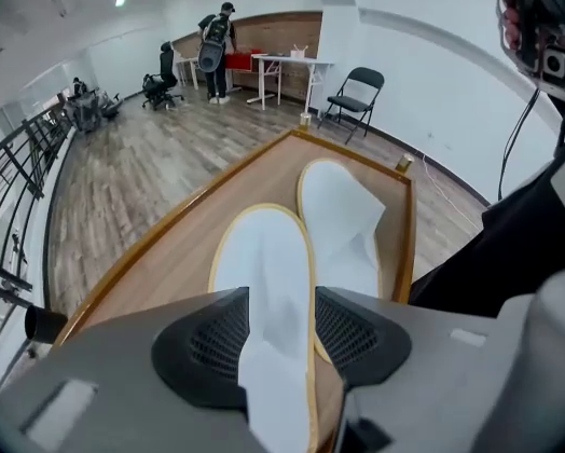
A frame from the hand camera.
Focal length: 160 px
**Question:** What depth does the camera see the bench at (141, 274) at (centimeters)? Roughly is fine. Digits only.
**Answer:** 15

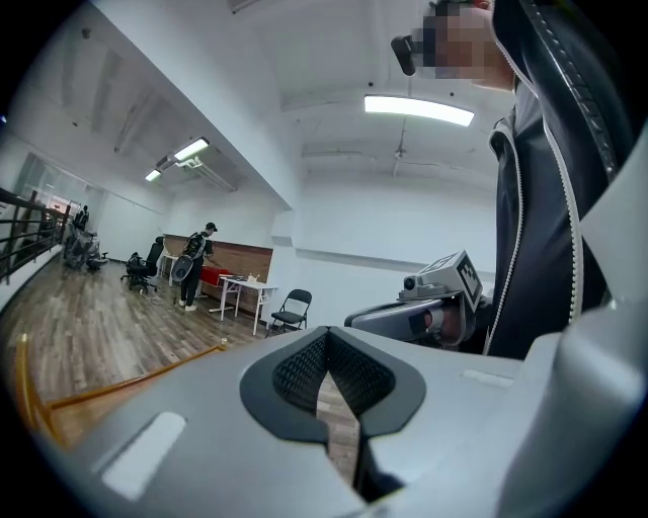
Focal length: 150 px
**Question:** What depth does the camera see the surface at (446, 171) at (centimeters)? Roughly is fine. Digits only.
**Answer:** 211

